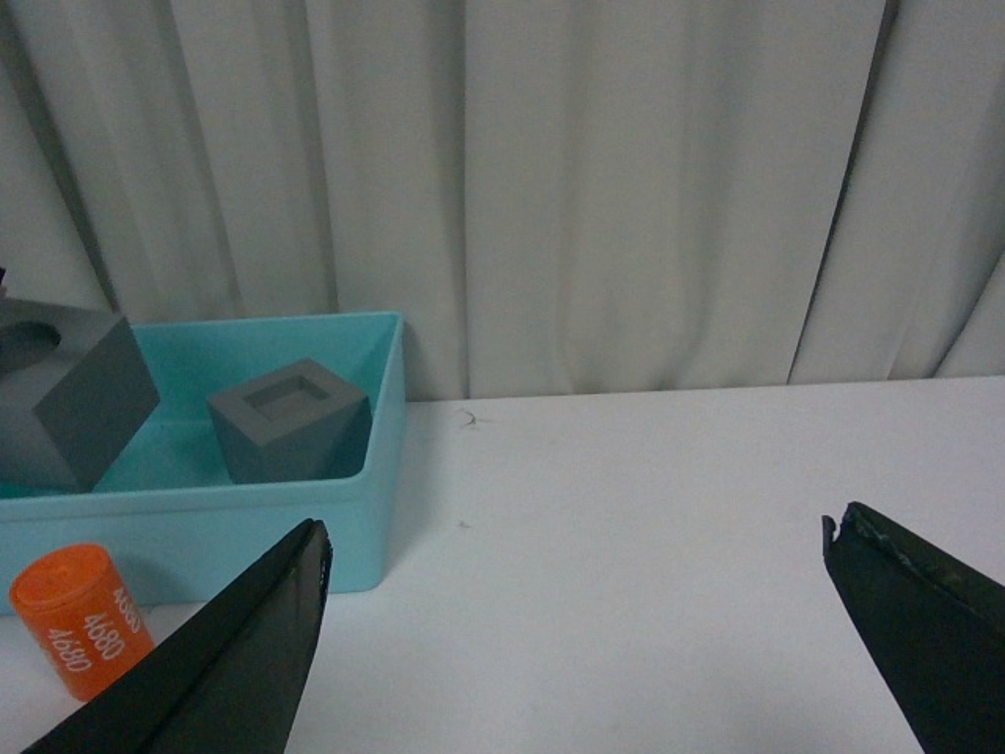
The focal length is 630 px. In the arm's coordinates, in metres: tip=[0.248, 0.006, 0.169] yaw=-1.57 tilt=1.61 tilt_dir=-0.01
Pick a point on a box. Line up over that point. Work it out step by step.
Box: pixel (179, 527)
Where the gripper would land: below the image
Gap right in the image: about -0.205 m
Gap up in the image: about 0.208 m
Image right, in the arm's axes = (cos(yaw), sin(yaw)) = (cos(-1.57), sin(-1.57)) = (0.001, -1.000)
Image up, in the arm's axes = (-sin(yaw), cos(yaw)) = (1.000, 0.001)
Move = gap right * image right + gap up * image up = -0.205 * (0.001, -1.000) + 0.208 * (1.000, 0.001) = (0.208, 0.205) m
New position = tip + move = (0.248, 0.006) + (0.208, 0.205) = (0.456, 0.211) m
Length of the move = sqrt(0.208^2 + 0.205^2) = 0.292 m
Lined up before the move (within 0.02 m)? 0.292 >= 0.02, so no
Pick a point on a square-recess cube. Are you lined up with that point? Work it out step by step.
Square-recess cube: pixel (294, 423)
Where the gripper would land: below the image
Gap right in the image: about -0.162 m
Gap up in the image: about 0.302 m
Image right, in the arm's axes = (cos(yaw), sin(yaw)) = (cos(-1.57), sin(-1.57)) = (0.001, -1.000)
Image up, in the arm's axes = (-sin(yaw), cos(yaw)) = (1.000, 0.001)
Move = gap right * image right + gap up * image up = -0.162 * (0.001, -1.000) + 0.302 * (1.000, 0.001) = (0.302, 0.162) m
New position = tip + move = (0.248, 0.006) + (0.302, 0.162) = (0.550, 0.168) m
Length of the move = sqrt(0.302^2 + 0.162^2) = 0.343 m
Lined up (within 0.02 m)? 0.343 >= 0.02, so no
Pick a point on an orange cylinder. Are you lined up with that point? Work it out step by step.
Orange cylinder: pixel (71, 597)
Where the gripper would land: below the image
Gap right in the image: about -0.235 m
Gap up in the image: about 0.153 m
Image right, in the arm's axes = (cos(yaw), sin(yaw)) = (cos(-1.57), sin(-1.57)) = (0.001, -1.000)
Image up, in the arm's axes = (-sin(yaw), cos(yaw)) = (1.000, 0.001)
Move = gap right * image right + gap up * image up = -0.235 * (0.001, -1.000) + 0.153 * (1.000, 0.001) = (0.153, 0.235) m
New position = tip + move = (0.248, 0.006) + (0.153, 0.235) = (0.401, 0.241) m
Length of the move = sqrt(0.153^2 + 0.235^2) = 0.280 m
Lined up (within 0.02 m)? 0.280 >= 0.02, so no
